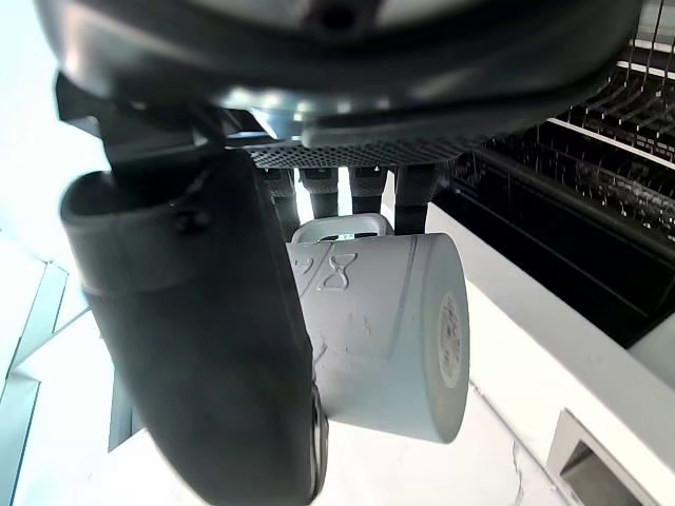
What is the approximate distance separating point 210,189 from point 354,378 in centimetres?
6.7

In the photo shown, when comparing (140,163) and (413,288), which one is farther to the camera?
(413,288)

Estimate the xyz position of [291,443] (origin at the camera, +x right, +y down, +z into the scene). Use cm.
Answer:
(-1.0, 3.8, 6.5)

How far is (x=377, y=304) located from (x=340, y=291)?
0.013 meters

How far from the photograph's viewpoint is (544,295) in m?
0.259

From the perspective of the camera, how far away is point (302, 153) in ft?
0.274

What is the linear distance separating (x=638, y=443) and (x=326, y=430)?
21.8 cm

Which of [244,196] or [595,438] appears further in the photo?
[595,438]

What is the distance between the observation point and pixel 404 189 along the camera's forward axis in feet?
0.400

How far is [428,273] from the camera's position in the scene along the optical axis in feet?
0.329

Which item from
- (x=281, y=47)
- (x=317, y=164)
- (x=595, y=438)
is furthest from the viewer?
(x=595, y=438)

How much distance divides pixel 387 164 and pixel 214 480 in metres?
0.084

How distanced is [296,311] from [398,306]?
42 millimetres

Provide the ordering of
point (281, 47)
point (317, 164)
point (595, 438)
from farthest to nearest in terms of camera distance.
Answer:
point (595, 438)
point (317, 164)
point (281, 47)

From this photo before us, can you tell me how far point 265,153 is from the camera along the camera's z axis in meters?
0.081

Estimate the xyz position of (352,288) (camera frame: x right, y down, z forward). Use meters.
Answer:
(0.004, 0.010, 0.103)

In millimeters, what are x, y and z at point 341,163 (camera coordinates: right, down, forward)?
(0, -27, 92)

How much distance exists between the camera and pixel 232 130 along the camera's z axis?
2.62 inches

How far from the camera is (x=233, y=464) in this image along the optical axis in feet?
0.202

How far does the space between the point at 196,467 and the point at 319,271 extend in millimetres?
64

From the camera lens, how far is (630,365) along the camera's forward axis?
0.689ft

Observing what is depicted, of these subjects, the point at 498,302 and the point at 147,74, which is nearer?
the point at 147,74

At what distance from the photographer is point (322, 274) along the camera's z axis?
0.359ft
